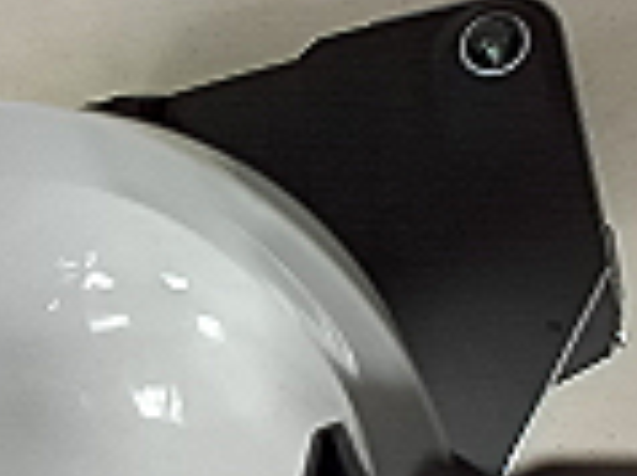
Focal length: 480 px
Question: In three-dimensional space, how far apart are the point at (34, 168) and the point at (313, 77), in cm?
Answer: 33.1

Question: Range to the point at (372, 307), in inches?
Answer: 5.8

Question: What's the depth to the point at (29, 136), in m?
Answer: 0.141

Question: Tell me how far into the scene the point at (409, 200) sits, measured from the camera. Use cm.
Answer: 40.4

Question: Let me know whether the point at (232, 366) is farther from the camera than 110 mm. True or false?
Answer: true

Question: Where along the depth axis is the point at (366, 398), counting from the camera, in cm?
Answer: 15.5

